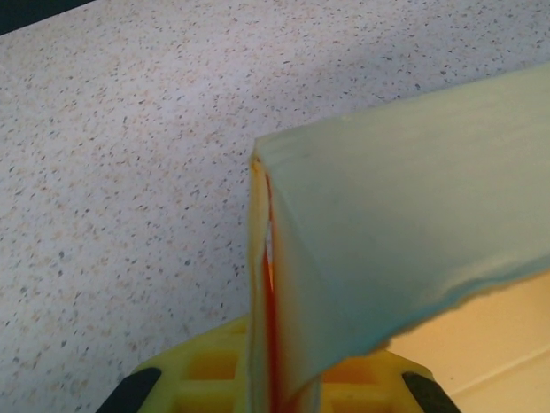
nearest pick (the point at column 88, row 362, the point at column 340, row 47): The point at column 88, row 362.
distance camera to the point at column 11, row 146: 10.1 inches.
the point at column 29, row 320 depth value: 7.3 inches.
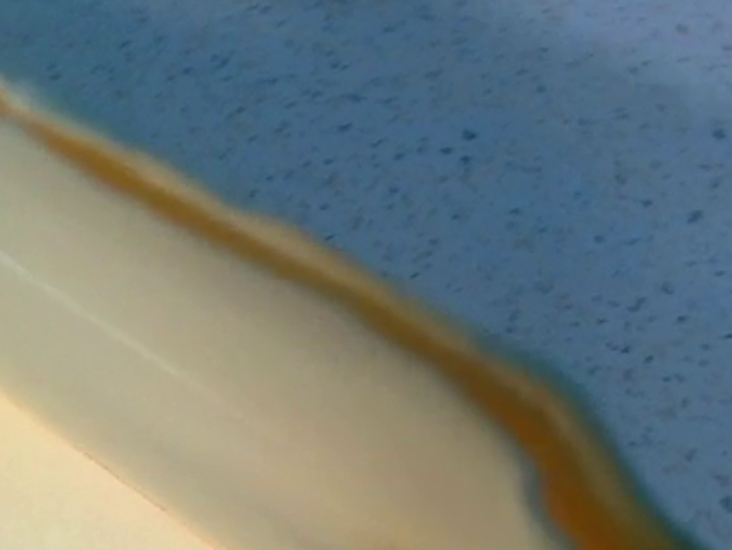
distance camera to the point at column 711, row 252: 9.7 inches.
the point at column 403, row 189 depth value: 10.1 inches.
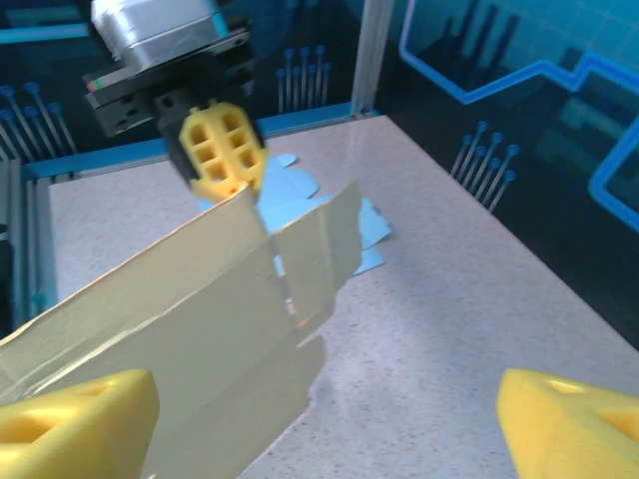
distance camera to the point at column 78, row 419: 2.7 inches.
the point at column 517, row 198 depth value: 25.9 inches.
